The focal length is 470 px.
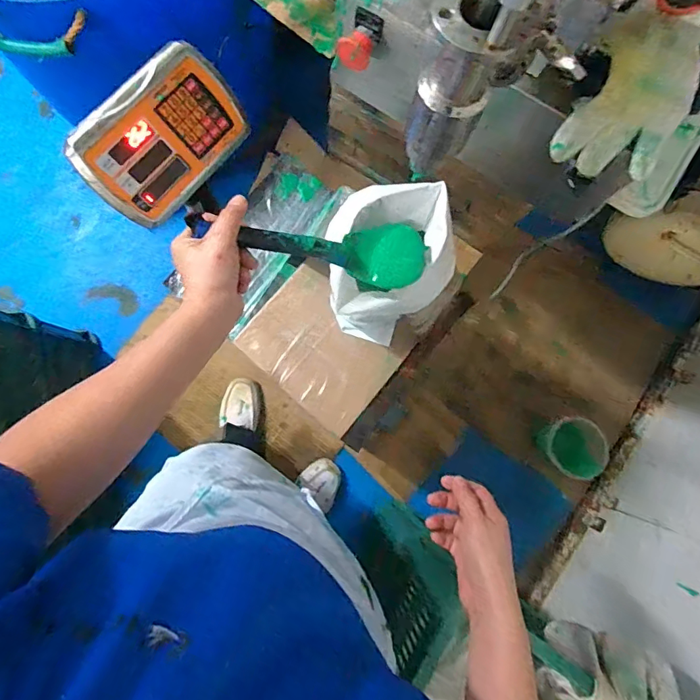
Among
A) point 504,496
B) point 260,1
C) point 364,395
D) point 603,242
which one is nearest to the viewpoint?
point 260,1

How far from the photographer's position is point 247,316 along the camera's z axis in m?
0.739

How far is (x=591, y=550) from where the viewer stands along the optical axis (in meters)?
1.213

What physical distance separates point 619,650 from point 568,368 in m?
0.750

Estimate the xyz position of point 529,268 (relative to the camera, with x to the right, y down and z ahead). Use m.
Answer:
(0.477, -0.236, 1.284)

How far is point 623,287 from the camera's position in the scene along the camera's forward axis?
4.106 feet

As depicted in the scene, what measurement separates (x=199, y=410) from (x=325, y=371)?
23.70 inches

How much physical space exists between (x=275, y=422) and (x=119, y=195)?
75.4 cm

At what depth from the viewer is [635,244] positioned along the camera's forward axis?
1.150 metres

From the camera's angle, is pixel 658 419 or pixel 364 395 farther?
pixel 658 419

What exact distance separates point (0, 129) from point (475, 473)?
5.521ft

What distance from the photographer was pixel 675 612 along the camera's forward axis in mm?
938

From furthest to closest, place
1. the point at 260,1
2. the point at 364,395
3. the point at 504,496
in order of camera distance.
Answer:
the point at 504,496
the point at 364,395
the point at 260,1

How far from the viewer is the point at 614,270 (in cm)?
123.8

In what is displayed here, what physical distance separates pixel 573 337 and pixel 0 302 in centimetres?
157.6

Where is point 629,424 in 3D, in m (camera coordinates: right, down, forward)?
(0.723, 0.173, 1.337)

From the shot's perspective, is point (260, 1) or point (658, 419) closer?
point (260, 1)

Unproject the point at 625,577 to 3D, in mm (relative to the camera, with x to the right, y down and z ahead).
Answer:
(549, 439, 1086)

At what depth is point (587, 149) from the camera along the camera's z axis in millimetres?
407

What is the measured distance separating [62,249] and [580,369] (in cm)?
149.5

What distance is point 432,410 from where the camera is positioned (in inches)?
50.73

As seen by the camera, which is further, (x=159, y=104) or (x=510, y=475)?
(x=510, y=475)

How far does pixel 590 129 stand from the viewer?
0.395 m
